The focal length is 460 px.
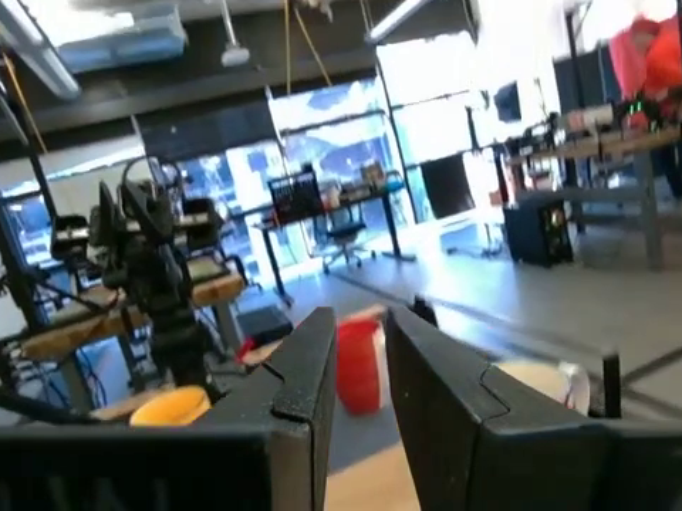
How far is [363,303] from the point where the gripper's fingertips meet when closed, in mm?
3363

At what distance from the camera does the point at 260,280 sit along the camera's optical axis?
451.9 centimetres

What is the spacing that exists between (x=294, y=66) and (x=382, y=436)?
465.8cm

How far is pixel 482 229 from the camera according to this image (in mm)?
4415

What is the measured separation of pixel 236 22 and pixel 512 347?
3.995m

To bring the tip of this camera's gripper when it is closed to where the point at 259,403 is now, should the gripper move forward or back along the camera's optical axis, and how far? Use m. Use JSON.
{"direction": "back", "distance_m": 0.047}

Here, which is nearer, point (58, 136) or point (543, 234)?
point (543, 234)

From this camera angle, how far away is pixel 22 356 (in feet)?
5.030

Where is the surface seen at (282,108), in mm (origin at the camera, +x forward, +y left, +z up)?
(4631, 595, 1479)

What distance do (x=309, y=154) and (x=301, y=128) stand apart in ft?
0.878

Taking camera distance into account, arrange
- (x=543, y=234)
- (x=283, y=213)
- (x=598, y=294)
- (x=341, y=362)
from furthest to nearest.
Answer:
(x=283, y=213)
(x=543, y=234)
(x=598, y=294)
(x=341, y=362)

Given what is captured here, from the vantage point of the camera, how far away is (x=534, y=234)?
339.5 cm

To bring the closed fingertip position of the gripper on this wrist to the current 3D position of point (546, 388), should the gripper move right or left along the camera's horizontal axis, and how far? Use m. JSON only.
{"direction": "right", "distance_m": 0.156}

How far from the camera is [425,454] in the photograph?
0.268 ft

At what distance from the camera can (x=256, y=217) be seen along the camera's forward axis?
4443 millimetres

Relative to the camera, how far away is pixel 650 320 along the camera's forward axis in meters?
2.182

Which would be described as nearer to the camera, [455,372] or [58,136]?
[455,372]

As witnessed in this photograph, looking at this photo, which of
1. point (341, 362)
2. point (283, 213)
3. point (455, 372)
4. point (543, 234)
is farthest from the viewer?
point (283, 213)

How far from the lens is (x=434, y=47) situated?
4879 mm

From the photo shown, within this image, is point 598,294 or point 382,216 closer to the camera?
point 598,294

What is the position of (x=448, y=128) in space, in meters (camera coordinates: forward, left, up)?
(4.885, -1.121, 1.334)

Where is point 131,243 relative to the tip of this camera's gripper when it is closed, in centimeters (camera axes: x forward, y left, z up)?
(41.5, 24.8, 3.1)

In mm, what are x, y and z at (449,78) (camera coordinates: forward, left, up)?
(4924, -1149, 1875)

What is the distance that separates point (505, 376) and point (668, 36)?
13.770 feet

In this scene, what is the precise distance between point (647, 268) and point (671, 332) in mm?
908

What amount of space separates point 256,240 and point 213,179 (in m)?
0.736

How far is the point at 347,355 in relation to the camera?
0.587 metres
